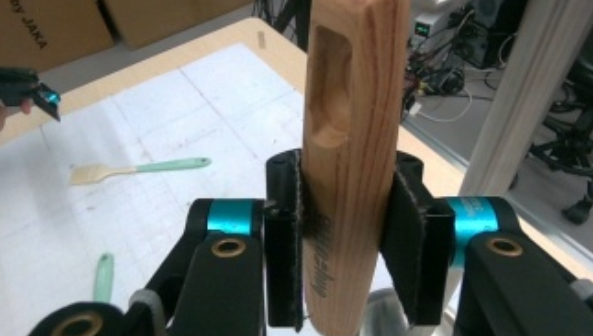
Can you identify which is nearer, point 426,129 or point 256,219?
point 256,219

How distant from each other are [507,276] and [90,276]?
51.1 cm

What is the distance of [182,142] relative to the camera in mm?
611

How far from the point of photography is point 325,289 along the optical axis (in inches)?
4.65

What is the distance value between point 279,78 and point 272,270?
63.8 centimetres

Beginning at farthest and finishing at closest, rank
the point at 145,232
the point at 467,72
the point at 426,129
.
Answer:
1. the point at 467,72
2. the point at 426,129
3. the point at 145,232

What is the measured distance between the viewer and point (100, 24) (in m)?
1.892

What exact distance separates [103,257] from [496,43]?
1.609m

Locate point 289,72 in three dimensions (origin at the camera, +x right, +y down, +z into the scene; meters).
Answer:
(-0.013, -0.170, 0.713)

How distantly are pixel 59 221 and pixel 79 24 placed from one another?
164.8 cm

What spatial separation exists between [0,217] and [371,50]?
0.638 m

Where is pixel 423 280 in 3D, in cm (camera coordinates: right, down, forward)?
(2.6, 2.3, 8.1)

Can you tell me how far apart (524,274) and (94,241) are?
539mm

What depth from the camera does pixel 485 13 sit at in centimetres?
151.5

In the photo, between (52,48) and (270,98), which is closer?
(270,98)

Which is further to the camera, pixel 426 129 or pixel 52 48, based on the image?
pixel 52 48

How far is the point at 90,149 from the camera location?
618 millimetres

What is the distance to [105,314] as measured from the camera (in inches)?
2.21

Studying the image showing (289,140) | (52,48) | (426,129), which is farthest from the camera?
(52,48)

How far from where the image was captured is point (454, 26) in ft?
5.717

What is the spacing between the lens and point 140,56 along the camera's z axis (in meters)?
1.915

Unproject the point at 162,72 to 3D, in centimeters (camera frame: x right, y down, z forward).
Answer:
(-24.9, -17.7, 74.1)

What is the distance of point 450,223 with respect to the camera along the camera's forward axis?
0.077 meters
